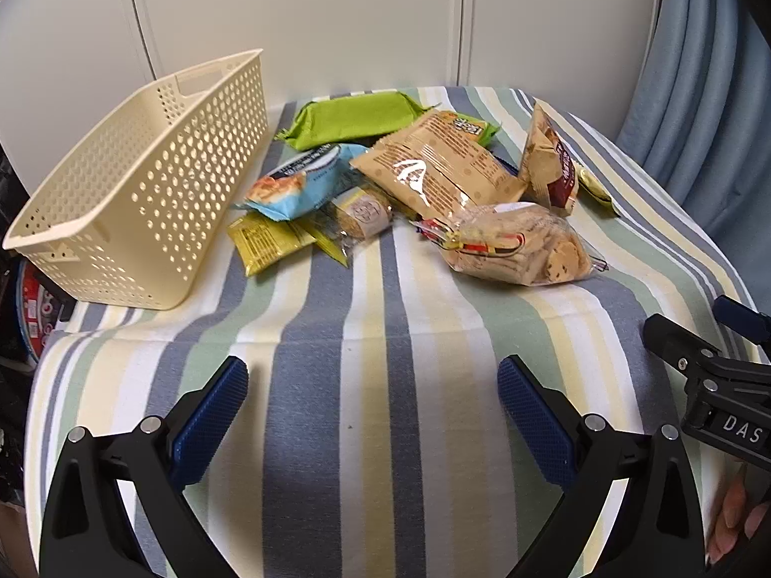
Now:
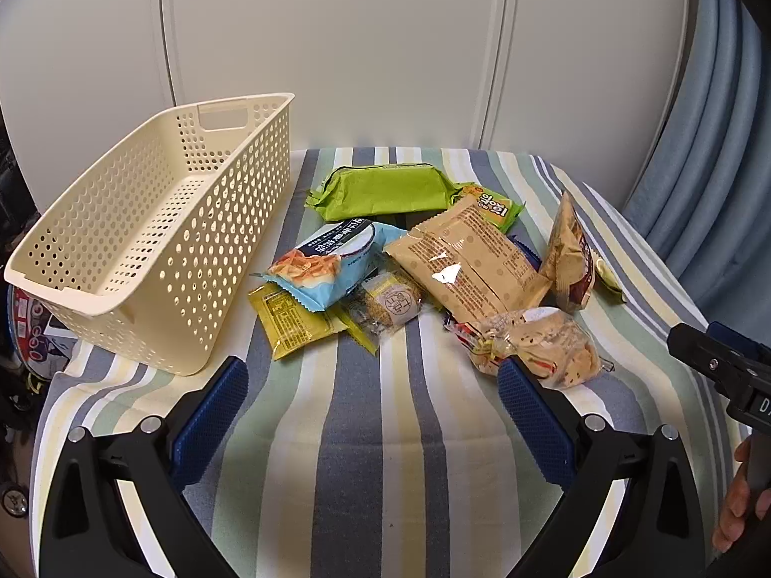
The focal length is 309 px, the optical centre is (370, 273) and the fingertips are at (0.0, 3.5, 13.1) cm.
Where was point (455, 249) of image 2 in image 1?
[418, 153]
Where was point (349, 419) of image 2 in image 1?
[312, 319]
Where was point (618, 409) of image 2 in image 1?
[615, 306]
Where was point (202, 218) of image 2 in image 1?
[174, 152]
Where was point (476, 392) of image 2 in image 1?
[453, 293]
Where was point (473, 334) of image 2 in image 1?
[440, 227]
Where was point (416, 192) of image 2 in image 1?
[383, 116]
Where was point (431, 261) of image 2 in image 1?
[395, 167]
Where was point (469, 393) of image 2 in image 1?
[445, 294]
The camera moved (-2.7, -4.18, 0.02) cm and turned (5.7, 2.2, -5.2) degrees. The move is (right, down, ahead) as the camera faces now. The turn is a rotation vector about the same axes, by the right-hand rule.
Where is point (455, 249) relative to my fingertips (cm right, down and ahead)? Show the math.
Match in image 1: (418, 153)
Lens distortion: too large to triangulate
Depth ≈ 20.6 cm
Right of the camera = (x - centre x) · depth / focal length = (455 - 370) · 20.6 / 309 = 5.7 cm
Down from the camera = (y - centre y) · depth / focal length = (249 - 273) · 20.6 / 309 = -1.6 cm
From the fingertips = (right, down, depth) - fingertips = (5.7, -1.6, 20.6) - (0.0, 3.5, 13.1) = (5.7, -5.1, 7.5) cm
Is that point where the fingertips would close? no
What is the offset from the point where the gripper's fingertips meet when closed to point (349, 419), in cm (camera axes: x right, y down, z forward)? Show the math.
Match in image 1: (312, 319)
Lens distortion: too large to triangulate
Depth ≈ 15.3 cm
Right of the camera ≈ -1.1 cm
Down from the camera ≈ 7.9 cm
From the fingertips = (right, down, depth) - fingertips = (-1.1, 7.9, 15.3) - (0.0, 3.5, 13.1) = (-1.1, 4.4, 2.2) cm
Is that point where the fingertips would close? no
